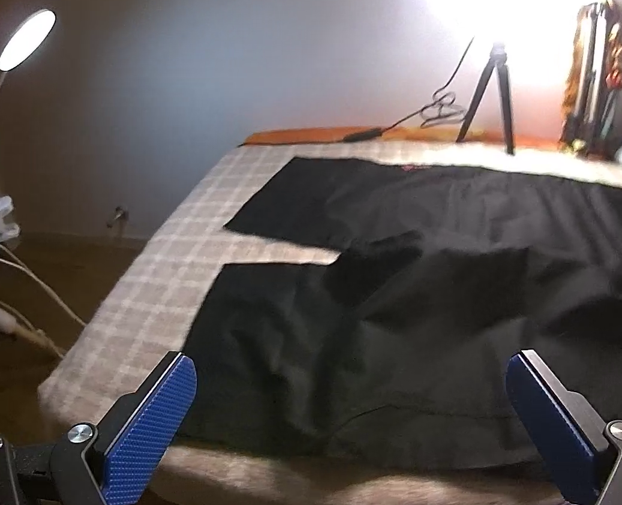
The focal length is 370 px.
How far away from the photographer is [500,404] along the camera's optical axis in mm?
219

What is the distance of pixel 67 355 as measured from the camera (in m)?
0.34

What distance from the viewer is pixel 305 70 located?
0.65 metres

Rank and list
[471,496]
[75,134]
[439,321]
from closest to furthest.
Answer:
[471,496]
[439,321]
[75,134]

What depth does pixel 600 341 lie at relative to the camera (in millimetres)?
227

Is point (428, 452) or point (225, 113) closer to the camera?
point (428, 452)

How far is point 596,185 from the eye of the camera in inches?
16.89

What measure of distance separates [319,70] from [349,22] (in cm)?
11.2

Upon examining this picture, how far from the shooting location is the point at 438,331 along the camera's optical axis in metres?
0.28

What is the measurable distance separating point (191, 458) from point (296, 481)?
0.08 m

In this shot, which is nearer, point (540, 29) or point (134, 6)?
point (540, 29)

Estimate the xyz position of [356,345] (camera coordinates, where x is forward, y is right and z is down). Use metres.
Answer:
(0.272, 0.033, 0.070)

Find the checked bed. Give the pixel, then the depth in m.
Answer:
[167,268], 0.425 m

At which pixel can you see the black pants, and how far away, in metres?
(478, 304), 0.286 metres

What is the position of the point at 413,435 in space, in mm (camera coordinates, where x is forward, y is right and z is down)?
(218, 65, 122)

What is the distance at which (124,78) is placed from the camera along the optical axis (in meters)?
0.75

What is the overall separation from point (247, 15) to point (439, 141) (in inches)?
17.24

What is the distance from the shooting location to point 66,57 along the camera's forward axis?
2.412 feet

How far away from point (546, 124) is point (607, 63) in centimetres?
19.0
